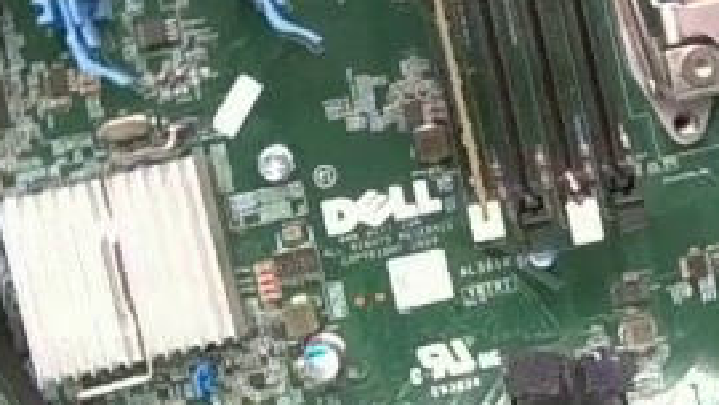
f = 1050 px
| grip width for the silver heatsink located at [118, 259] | 44 mm. |
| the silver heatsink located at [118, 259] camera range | 225 mm. |
